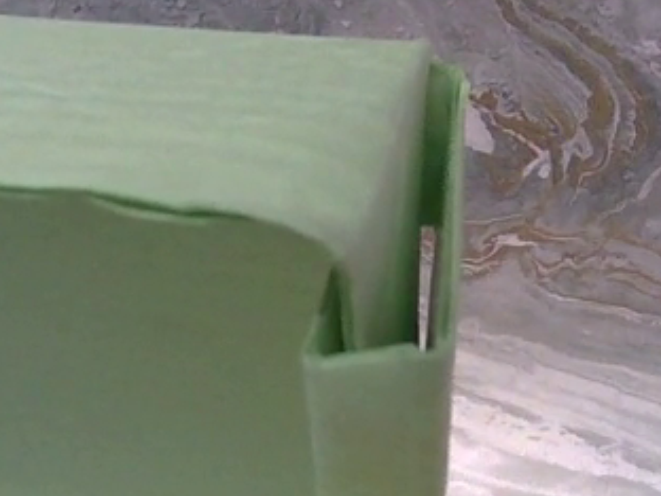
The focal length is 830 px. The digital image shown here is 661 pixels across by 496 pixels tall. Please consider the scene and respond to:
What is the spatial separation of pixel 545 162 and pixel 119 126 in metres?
0.183

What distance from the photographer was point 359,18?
10.00 inches

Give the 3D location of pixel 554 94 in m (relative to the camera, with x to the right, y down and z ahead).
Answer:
(0.063, -0.043, 0.231)

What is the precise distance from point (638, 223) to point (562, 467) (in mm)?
72

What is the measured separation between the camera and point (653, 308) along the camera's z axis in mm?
221

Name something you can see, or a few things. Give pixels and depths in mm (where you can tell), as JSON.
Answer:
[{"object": "folded side wall", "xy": [380, 488], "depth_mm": 54}, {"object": "long wall", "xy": [20, 323]}]

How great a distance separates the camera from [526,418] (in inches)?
9.25

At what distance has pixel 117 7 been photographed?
0.288 meters

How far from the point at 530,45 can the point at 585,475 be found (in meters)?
0.123

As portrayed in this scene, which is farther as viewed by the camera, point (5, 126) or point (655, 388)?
point (655, 388)

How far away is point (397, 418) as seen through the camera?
0.168ft

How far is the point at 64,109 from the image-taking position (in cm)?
7.0

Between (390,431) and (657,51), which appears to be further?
(657,51)

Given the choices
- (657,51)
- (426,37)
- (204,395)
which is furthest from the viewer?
(426,37)

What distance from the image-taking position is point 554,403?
232 mm

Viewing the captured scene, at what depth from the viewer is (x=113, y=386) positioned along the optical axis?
0.349 ft

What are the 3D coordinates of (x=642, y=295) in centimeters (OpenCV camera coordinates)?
(8.6, 1.3, 22.2)

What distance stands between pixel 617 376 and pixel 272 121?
0.602 feet
